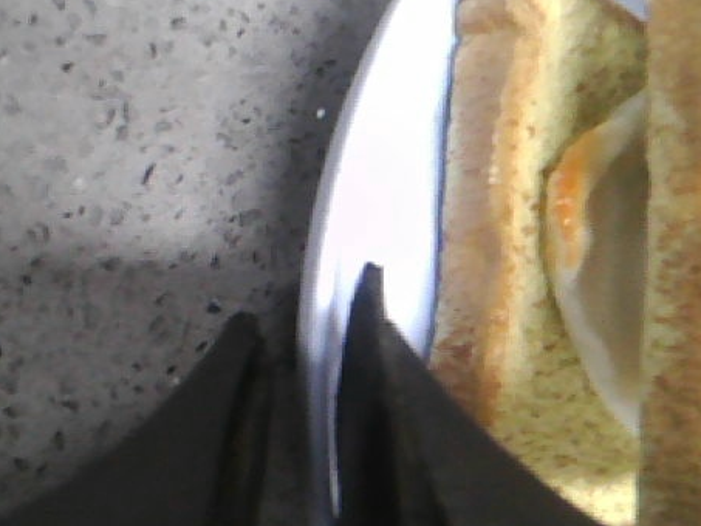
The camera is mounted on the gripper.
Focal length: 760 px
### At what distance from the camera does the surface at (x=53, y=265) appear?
roughly 12.1 cm

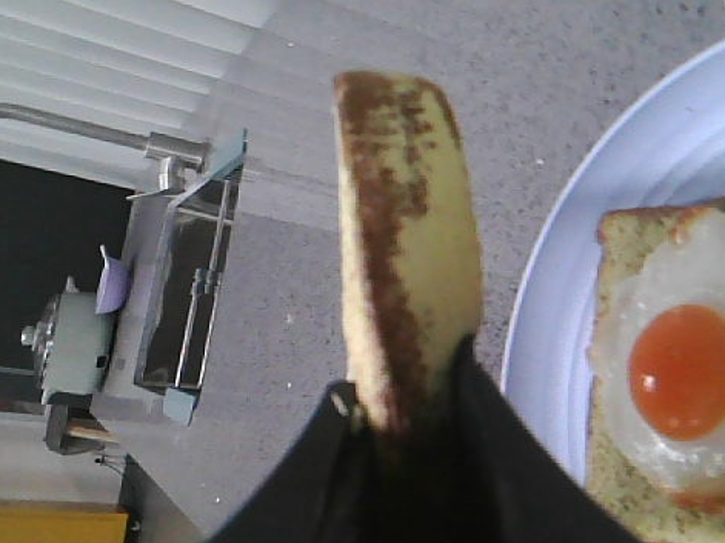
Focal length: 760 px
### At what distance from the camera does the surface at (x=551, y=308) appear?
roughly 29.8 cm

